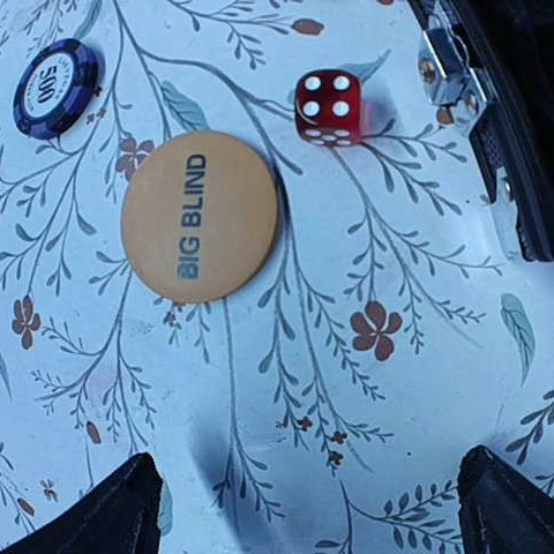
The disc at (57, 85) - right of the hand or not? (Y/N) N
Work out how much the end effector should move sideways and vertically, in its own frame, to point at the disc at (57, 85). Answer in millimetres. left: 90; up: 101
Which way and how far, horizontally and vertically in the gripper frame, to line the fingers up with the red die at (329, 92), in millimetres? right: 5; up: 89
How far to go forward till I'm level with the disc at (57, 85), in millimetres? 67
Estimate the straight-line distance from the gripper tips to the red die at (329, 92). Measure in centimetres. 9.5
